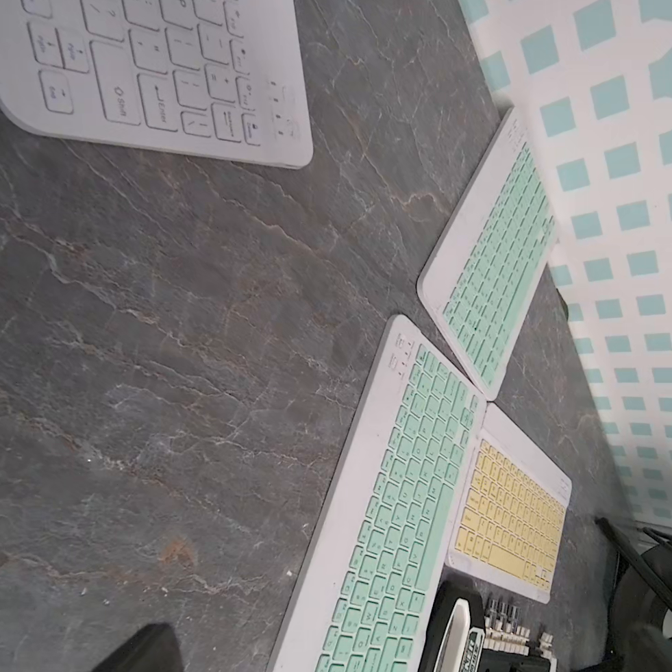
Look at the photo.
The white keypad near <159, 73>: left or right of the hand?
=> Left
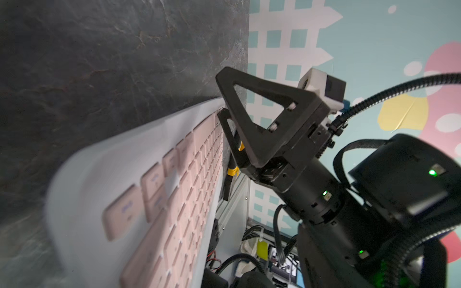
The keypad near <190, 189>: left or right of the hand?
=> Left
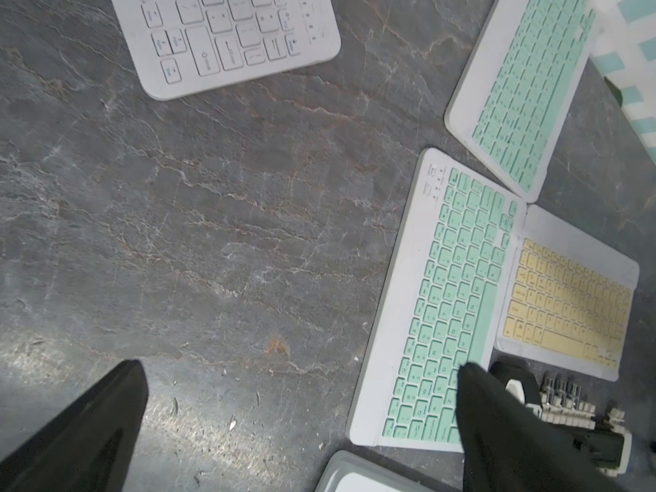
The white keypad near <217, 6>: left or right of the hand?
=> Left
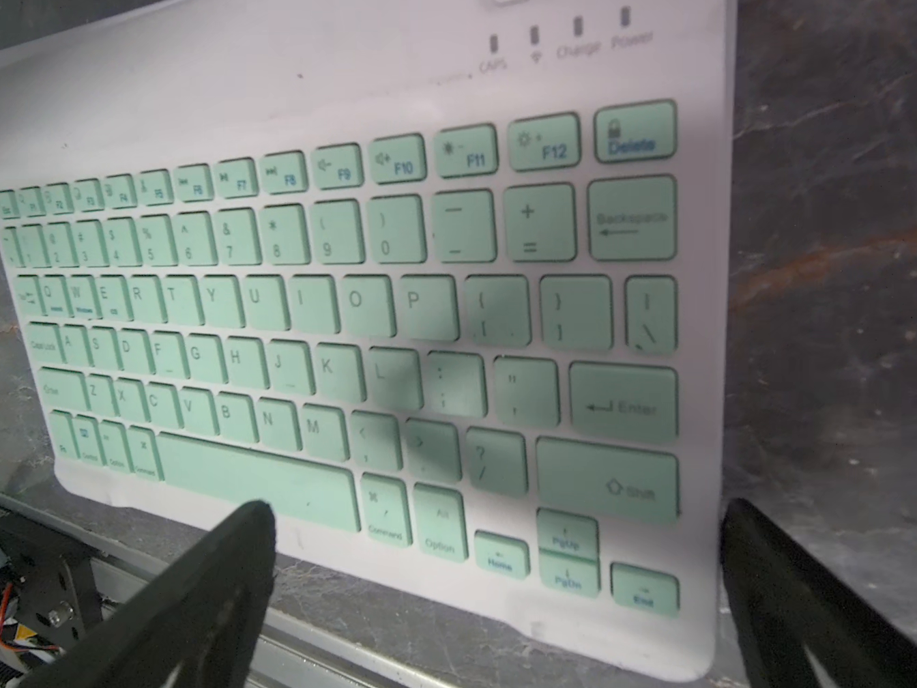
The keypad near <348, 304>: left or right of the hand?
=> Left
